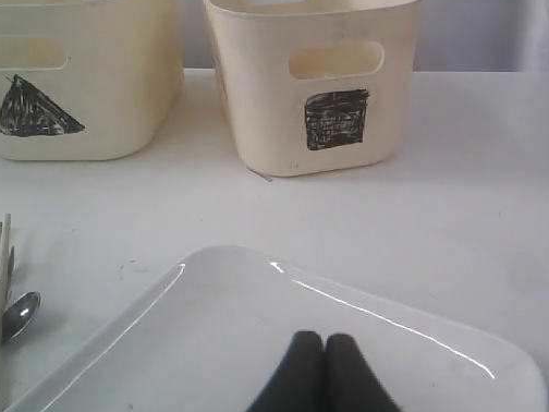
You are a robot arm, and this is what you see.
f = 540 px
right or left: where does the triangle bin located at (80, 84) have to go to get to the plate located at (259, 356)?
Right
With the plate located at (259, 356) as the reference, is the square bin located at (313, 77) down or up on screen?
Up
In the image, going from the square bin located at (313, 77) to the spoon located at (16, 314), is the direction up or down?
Down
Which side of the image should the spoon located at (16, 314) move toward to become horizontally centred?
Right
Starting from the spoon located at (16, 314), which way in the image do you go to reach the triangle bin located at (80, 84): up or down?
Up
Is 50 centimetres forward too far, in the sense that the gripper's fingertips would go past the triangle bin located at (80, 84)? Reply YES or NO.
YES
